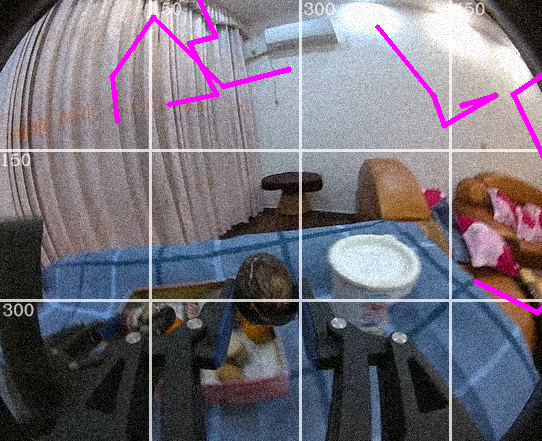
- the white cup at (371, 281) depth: 16 cm.
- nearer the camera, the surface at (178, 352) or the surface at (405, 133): The surface at (178, 352).
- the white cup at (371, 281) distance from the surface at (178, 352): 16 cm.
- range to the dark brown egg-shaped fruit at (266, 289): 10 cm.
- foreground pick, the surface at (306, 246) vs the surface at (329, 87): The surface at (306, 246).
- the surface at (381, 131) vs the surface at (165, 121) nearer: The surface at (165, 121).
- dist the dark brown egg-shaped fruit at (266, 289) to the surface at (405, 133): 243 cm.
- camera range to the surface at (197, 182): 162 cm.
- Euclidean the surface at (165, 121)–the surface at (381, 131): 208 cm.
